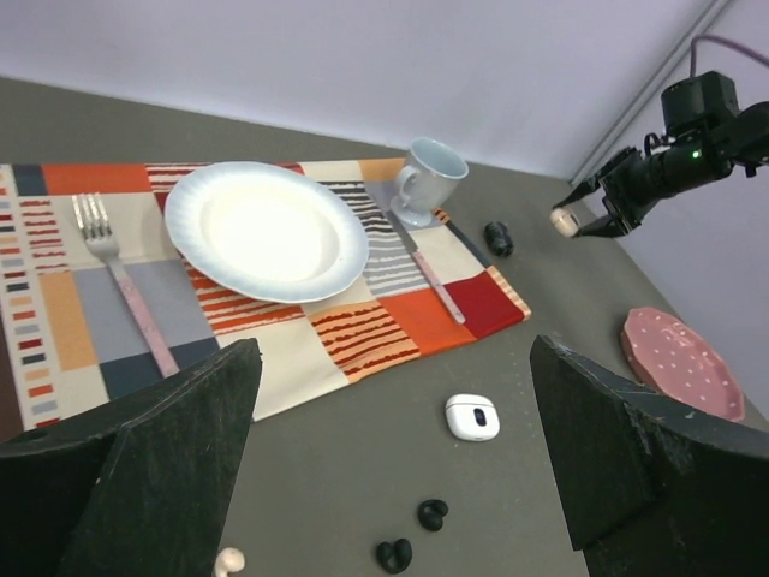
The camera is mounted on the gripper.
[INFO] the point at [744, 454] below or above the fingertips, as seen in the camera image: below
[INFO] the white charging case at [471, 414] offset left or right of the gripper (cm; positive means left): -7.5
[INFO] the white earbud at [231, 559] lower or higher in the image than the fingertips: lower
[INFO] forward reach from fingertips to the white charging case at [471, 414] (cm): 11.7
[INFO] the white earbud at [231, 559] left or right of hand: left
